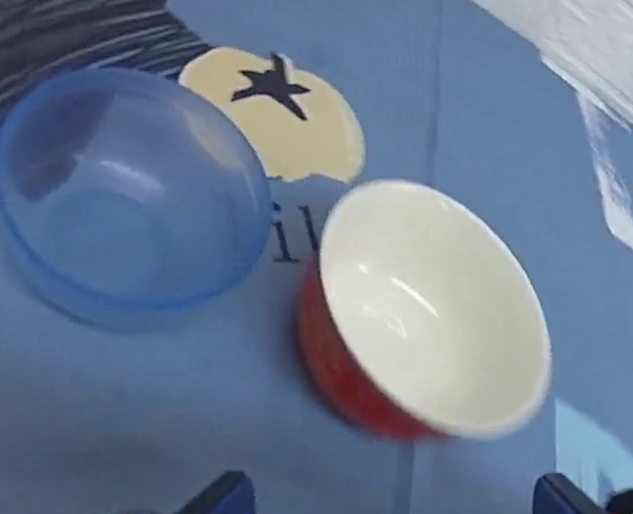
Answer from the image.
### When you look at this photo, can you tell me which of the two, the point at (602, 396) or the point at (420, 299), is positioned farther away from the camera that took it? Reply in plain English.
The point at (602, 396) is further away.

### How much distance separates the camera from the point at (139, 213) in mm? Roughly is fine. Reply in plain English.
I'd estimate 274 millimetres.

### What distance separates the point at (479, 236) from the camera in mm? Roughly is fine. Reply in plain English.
290 millimetres.

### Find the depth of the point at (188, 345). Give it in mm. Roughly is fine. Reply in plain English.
Close to 252 millimetres.

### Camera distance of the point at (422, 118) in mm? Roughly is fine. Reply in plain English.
It's roughly 417 millimetres from the lens.

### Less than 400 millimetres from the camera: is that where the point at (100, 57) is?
Yep.

